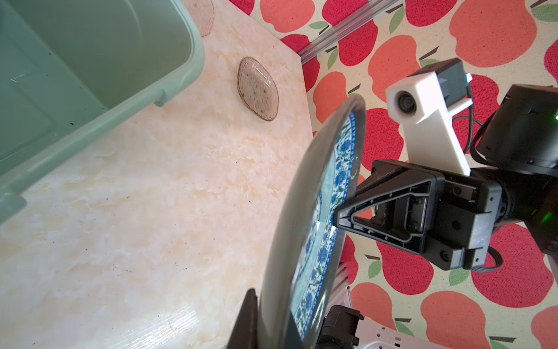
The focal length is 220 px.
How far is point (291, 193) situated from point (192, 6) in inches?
21.06

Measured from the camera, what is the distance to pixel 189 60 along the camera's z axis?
0.587ft

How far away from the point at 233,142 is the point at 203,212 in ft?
0.522

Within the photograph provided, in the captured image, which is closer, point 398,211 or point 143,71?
point 398,211

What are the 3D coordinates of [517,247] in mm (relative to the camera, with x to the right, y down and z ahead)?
(533, 154, 523)

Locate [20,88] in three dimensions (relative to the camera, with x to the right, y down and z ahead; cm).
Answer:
(-29.0, -9.0, 22.1)

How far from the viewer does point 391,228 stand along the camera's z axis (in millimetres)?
204

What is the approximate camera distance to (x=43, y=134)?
0.229 m

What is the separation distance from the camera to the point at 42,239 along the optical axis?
215 millimetres

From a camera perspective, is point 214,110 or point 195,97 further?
point 214,110

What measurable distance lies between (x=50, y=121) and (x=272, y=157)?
1.347 feet

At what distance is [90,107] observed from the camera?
269 mm

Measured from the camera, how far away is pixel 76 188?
0.244 meters

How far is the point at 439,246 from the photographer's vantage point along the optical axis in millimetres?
181

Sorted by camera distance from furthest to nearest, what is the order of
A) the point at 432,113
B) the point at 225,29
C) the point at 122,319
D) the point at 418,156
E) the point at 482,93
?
1. the point at 482,93
2. the point at 225,29
3. the point at 122,319
4. the point at 418,156
5. the point at 432,113

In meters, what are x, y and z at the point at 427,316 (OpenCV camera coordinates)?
(0.408, 0.366, 0.625)

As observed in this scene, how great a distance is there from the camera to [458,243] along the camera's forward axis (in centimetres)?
17.5

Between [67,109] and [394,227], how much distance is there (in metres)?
0.389

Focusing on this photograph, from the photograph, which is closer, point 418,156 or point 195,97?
point 418,156

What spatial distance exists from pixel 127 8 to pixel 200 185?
0.817 ft

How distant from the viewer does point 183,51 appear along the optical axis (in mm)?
190

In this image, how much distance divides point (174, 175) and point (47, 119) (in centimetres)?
16.1

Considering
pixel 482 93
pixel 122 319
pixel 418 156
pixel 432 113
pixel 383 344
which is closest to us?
pixel 432 113
